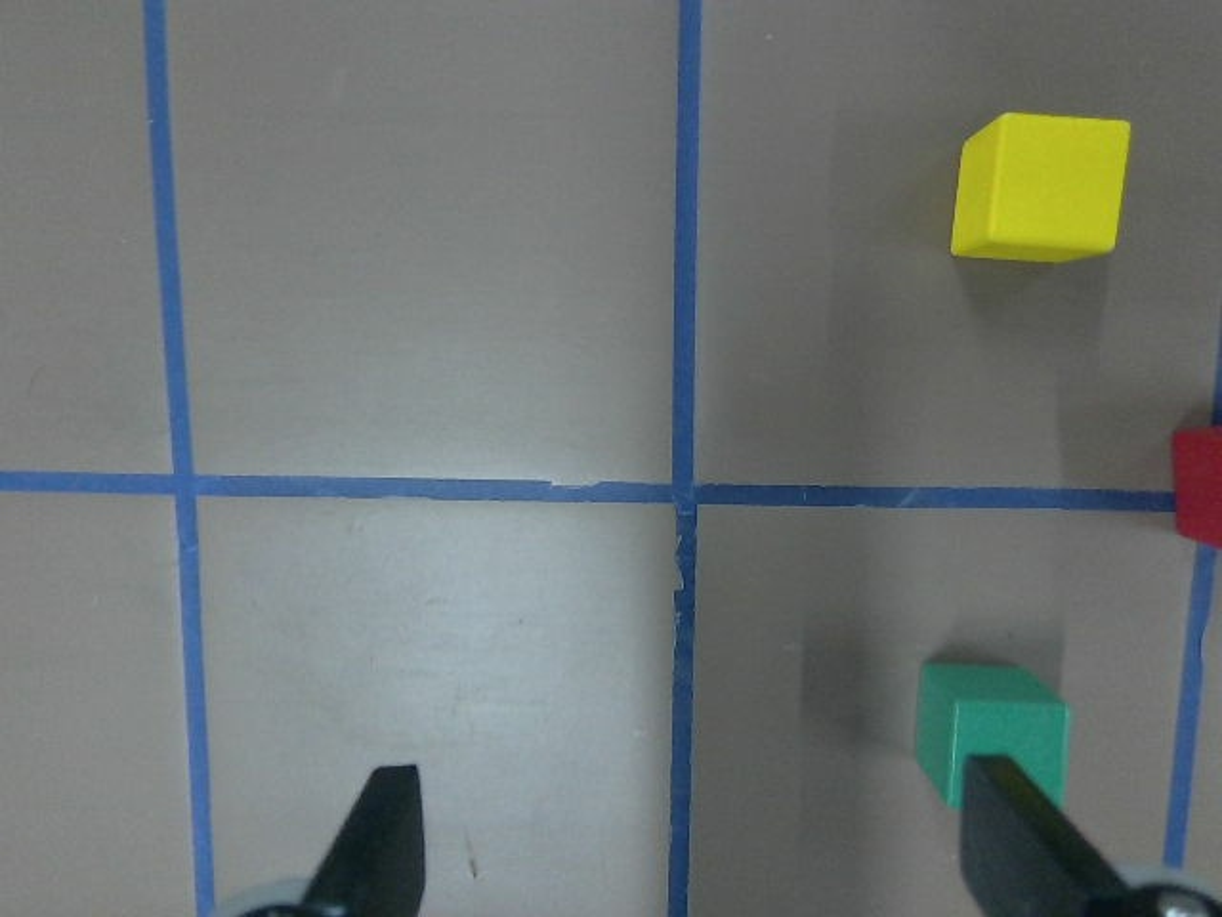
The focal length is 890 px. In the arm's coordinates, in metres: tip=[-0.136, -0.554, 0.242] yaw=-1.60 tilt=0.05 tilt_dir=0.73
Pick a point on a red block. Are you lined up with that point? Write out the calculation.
Red block: pixel (1194, 447)
Going straight down, the gripper lands at: (666, 542)
Offset right in the image: about 0.232 m
Offset up in the image: about 0.042 m
Image right, in the arm's axes = (cos(yaw), sin(yaw)) = (cos(-1.60), sin(-1.60)) = (-0.029, -1.000)
Image up, in the arm's axes = (-sin(yaw), cos(yaw)) = (1.000, -0.029)
Move = offset right * image right + offset up * image up = 0.232 * (-0.029, -1.000) + 0.042 * (1.000, -0.029) = (0.035, -0.233) m
New position = tip + move = (-0.136, -0.554) + (0.035, -0.233) = (-0.101, -0.787) m
Length of the move = sqrt(0.035^2 + (-0.233)^2) = 0.236 m
Lined up (within 0.02 m)? 0.236 >= 0.02, so no
